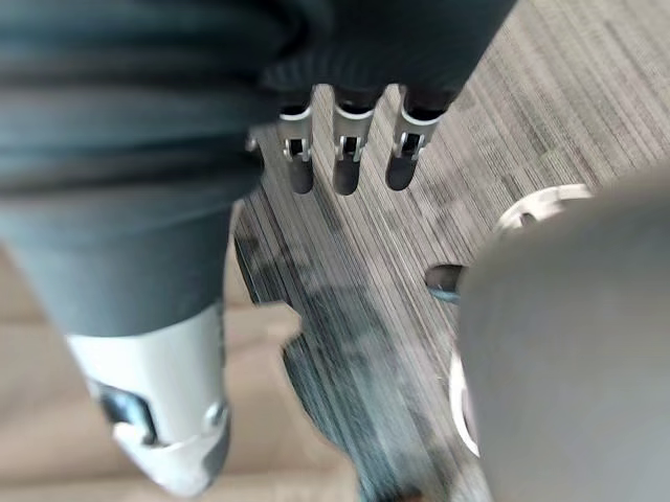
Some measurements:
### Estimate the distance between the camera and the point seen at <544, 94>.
22.0 in

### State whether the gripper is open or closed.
Open, with its fingers extended

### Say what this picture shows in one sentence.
A close-up view of a dark robotic hand with silver-jointed fingers above a grey, streaked surface.

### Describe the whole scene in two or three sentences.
Dark robotic fingers with silvery joints reach in from the top and left over a grey surface with fine streaks. A blurry, smooth grey shape fills the lower right, with part of a white curved object showing behind it. A beige, creased material lies at the lower left.

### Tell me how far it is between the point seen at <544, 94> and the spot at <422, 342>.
19.5 in

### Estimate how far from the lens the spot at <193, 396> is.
2.8 in

